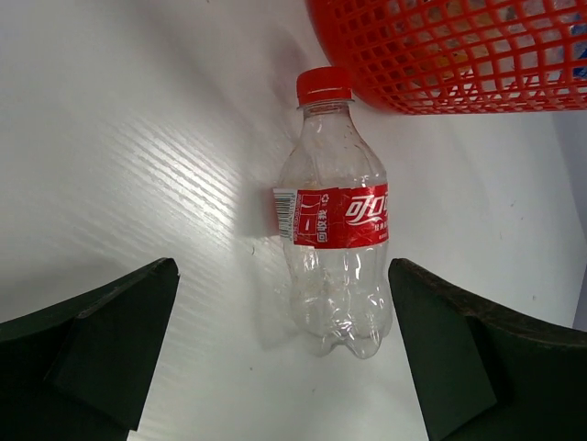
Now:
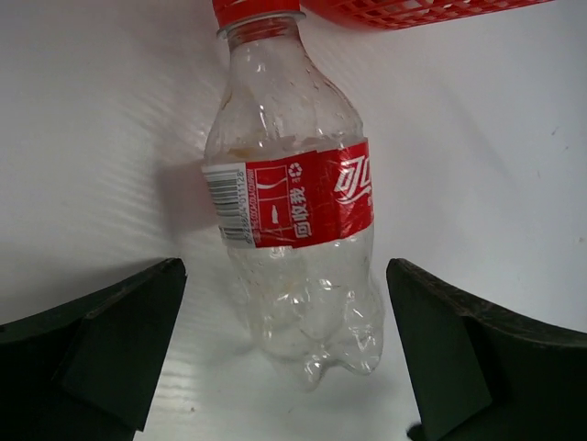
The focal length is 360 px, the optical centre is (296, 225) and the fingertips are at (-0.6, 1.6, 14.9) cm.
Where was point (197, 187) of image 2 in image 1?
[271, 203]
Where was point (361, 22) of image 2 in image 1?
[392, 108]
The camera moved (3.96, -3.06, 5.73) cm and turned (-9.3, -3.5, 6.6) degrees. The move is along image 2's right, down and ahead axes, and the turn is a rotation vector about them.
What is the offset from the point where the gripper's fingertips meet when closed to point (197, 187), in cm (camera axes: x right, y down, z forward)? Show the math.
Match in image 1: (271, 203)
Lens distortion: small
Without the rotation = (271, 203) rotated by (9.3, 3.5, -6.6) degrees = (287, 145)
Shift in x = 287 - 197 = 90 px
Pixels from centre = 287 - 296 = -9 px
Depth = (focal length · move right - pixels from centre · move ahead) / shift = (360 · 3.96 - (-9) · 5.73) / 90 = (1425.6 - (-51.57)) / 90 = 1477.17 / 90 = 16.4 cm
Right of the camera = (x - centre x) · depth / focal length = (197 - 296) · 16.4 / 360 = -4.5 cm
Down from the camera = (y - centre y) · depth / focal length = (187 - 225) · 16.4 / 360 = -1.7 cm
From the fingertips = (right, down, depth) - fingertips = (-4.5, -1.7, 16.4) - (-0.6, 1.6, 14.9) = (-3.9, -3.3, 1.5) cm
Between the fingers? no
